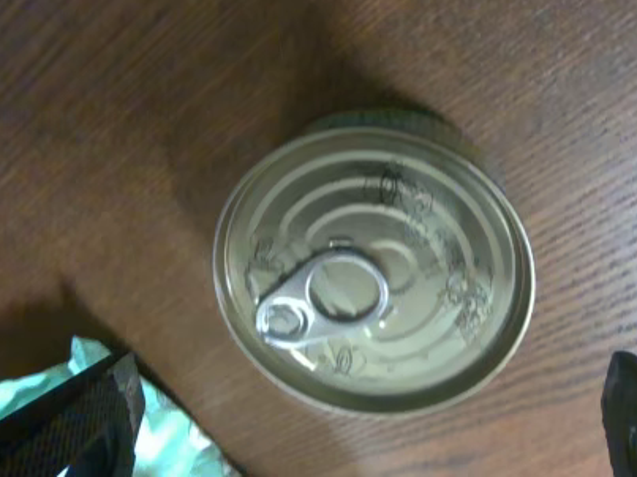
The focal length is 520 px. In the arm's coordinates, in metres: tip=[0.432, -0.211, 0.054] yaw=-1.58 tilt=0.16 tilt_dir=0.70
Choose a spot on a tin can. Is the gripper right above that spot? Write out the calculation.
Tin can: at (373, 258)
Where the gripper would land: (387, 301)
Error right in the picture ≈ -0.003 m
Error up in the picture ≈ 0.011 m
Picture right, in the arm's axes = (cos(yaw), sin(yaw)) = (cos(-1.58), sin(-1.58)) = (-0.009, -1.000)
Picture up, in the arm's axes = (-sin(yaw), cos(yaw)) = (1.000, -0.009)
Move = error right × picture right + error up × picture up = -0.003 × (-0.009, -1.000) + 0.011 × (1.000, -0.009) = (0.011, 0.003) m
Goal = tip + move = (0.432, -0.211) + (0.011, 0.003) = (0.443, -0.208) m
Length of the move = √(0.011² + 0.003²) = 0.011 m
Lined up (within 0.02 m)? 0.011 < 0.02, so yes
